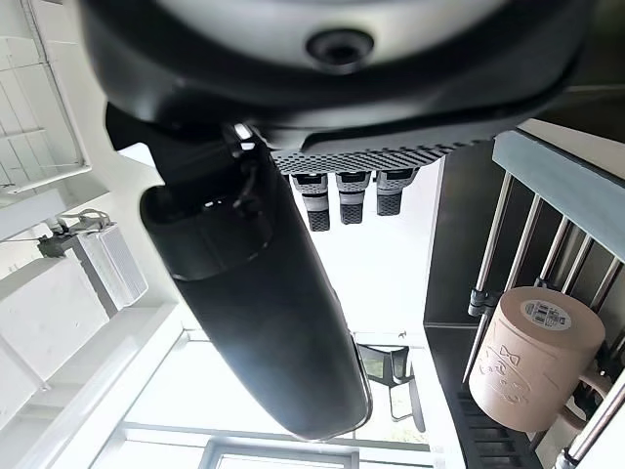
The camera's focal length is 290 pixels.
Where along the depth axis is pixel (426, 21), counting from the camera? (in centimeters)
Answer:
4.0cm
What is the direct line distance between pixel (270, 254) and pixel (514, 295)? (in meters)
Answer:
0.274m
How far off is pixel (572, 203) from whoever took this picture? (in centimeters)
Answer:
16.6cm
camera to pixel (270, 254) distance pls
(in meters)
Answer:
0.061m
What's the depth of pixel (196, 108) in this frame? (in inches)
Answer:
2.0in
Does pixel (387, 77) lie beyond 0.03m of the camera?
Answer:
Yes
